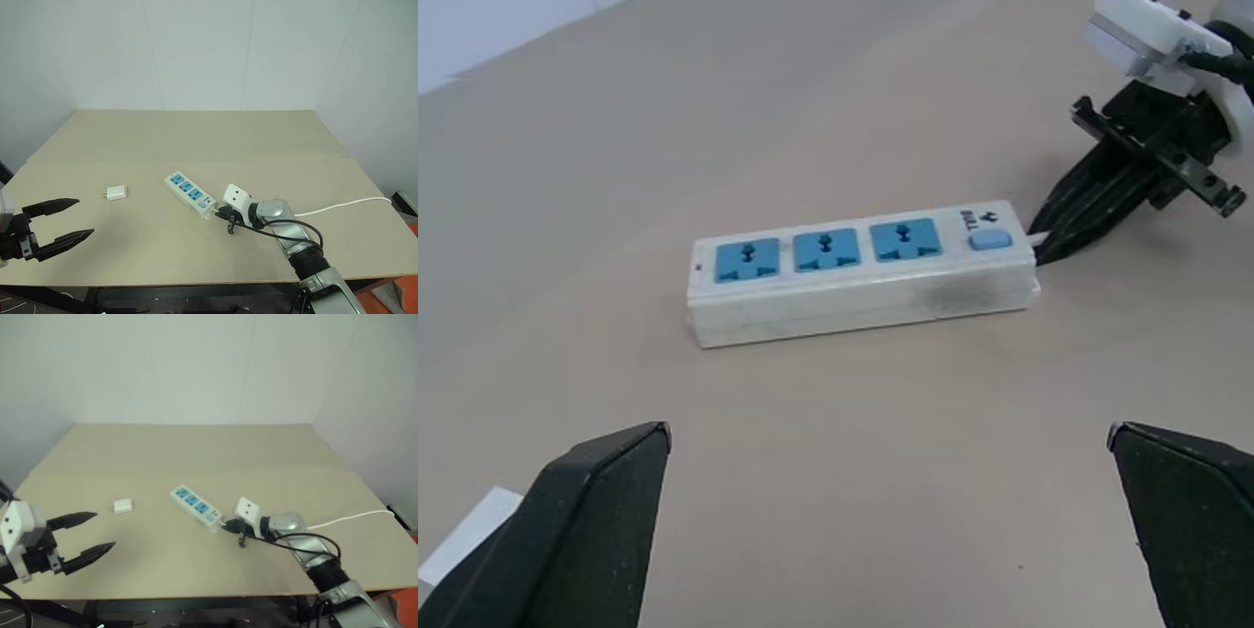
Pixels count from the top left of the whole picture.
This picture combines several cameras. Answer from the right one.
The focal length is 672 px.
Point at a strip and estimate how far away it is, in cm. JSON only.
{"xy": [858, 290], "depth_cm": 32.6}
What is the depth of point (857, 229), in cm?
34.6
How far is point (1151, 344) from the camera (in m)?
0.317
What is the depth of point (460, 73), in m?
0.631
